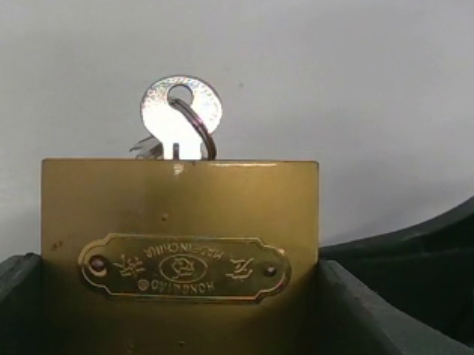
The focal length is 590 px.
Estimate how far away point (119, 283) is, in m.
0.136
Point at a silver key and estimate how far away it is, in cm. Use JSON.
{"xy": [164, 121], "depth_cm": 14.6}
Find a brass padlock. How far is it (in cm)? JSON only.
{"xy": [181, 260], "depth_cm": 13.6}
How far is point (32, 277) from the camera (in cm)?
13.0
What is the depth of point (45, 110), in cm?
26.9
